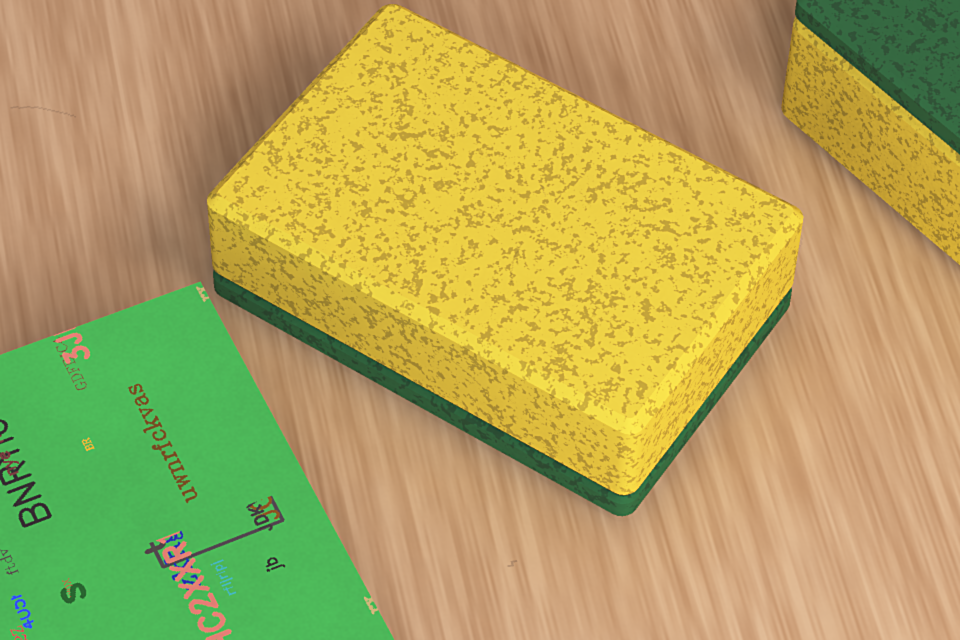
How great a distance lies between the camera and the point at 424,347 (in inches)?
22.70

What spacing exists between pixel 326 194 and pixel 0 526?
0.09 metres

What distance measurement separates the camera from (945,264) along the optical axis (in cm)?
61.6

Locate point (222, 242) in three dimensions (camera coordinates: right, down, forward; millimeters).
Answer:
(-47, -14, 592)

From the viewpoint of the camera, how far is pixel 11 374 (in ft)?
1.87

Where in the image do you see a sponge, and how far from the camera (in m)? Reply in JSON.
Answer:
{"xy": [505, 255], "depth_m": 0.579}

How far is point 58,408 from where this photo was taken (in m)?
0.56

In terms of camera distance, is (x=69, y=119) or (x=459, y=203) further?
(x=69, y=119)

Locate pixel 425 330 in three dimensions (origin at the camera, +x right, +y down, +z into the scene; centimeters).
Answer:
(-1.0, 0.2, 57.2)

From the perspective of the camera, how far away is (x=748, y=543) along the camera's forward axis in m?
0.58

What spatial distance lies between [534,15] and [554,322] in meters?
0.10

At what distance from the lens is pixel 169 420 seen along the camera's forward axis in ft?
1.85

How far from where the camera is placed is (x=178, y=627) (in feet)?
1.77

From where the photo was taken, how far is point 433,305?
0.57m

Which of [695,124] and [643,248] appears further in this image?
[695,124]

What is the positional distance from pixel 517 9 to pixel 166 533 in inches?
6.15

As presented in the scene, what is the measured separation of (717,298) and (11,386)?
0.13 m
